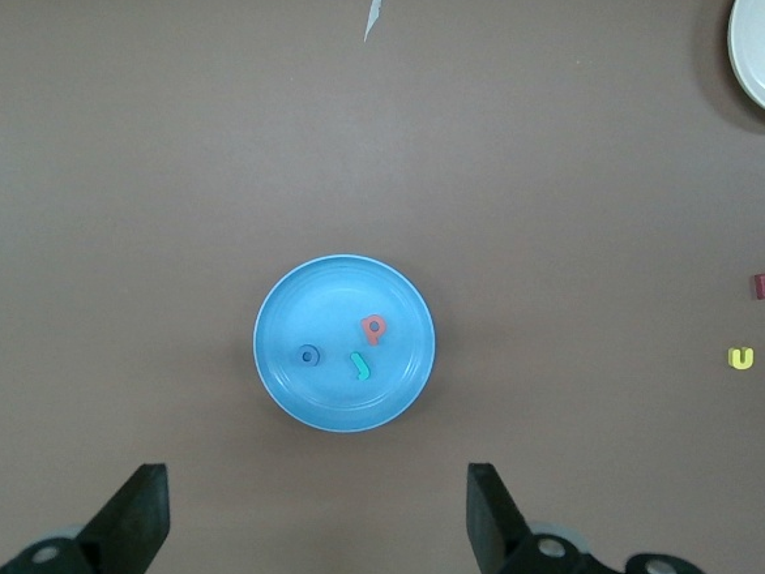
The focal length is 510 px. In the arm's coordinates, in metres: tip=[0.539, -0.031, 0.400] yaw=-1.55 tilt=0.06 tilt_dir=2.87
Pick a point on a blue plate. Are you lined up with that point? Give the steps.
Blue plate: at (336, 298)
Where the gripper would land: (348, 288)
Offset right in the image ≈ -0.013 m
Offset up in the image ≈ -0.011 m
Image right, in the arm's axes = (cos(yaw), sin(yaw)) = (cos(-1.55), sin(-1.55)) = (0.021, -1.000)
Image up, in the arm's axes = (-sin(yaw), cos(yaw)) = (1.000, 0.021)
Move = offset right × image right + offset up × image up = -0.013 × (0.021, -1.000) + (-0.011) × (1.000, 0.021) = (-0.011, 0.013) m
Goal = tip + move = (0.539, -0.031) + (-0.011, 0.013) = (0.528, -0.018) m
Length of the move = √((-0.011)² + 0.013²) = 0.017 m
Lined up (within 0.02 m)? 0.017 < 0.02, so yes
